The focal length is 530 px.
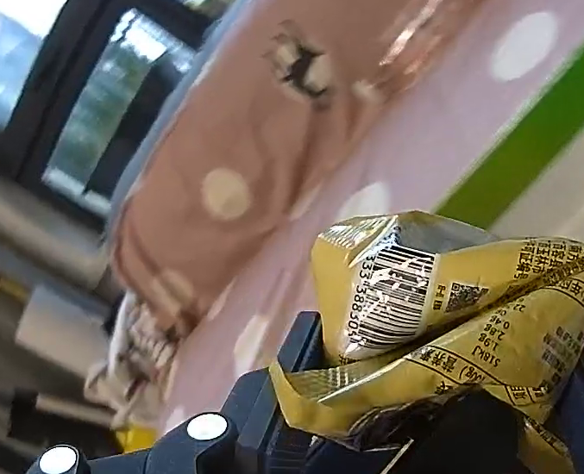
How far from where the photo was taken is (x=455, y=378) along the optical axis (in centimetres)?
8.8

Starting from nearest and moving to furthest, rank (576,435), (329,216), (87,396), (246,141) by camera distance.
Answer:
(576,435)
(329,216)
(246,141)
(87,396)

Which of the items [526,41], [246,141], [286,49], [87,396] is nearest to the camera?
[526,41]

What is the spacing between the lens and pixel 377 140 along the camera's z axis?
0.52 meters

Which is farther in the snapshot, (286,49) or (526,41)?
(286,49)

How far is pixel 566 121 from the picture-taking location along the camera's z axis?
0.723ft

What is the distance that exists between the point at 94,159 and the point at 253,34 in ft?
3.28

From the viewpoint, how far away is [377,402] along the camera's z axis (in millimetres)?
89

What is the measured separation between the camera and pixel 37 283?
1.28 m

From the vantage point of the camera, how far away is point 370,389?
0.09 metres

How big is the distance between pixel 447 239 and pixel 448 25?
0.48 m

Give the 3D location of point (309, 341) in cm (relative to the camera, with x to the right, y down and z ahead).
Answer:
(0.3, 2.1, 10.9)

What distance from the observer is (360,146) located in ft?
1.81

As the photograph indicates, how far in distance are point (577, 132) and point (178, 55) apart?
1.25m

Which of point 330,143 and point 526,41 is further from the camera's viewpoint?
point 330,143

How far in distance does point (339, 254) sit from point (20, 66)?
1.46 meters

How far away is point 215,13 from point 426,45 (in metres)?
0.90

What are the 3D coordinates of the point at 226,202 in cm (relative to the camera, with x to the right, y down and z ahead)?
(-8.9, -4.4, 71.7)

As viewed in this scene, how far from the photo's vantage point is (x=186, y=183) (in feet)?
2.37

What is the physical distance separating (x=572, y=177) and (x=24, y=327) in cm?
126.7

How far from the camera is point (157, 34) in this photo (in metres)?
1.27

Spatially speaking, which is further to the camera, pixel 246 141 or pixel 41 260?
pixel 41 260

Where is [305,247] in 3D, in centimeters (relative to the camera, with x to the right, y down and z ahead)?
(1.4, 1.1, 54.3)
